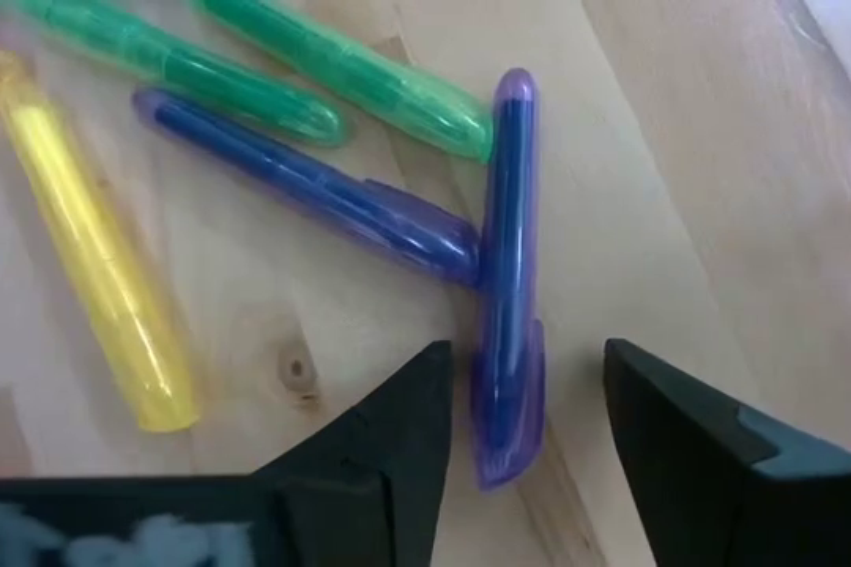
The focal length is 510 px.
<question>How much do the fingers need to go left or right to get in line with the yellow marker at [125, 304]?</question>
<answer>Left by 9 cm</answer>
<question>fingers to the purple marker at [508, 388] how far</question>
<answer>1 cm</answer>
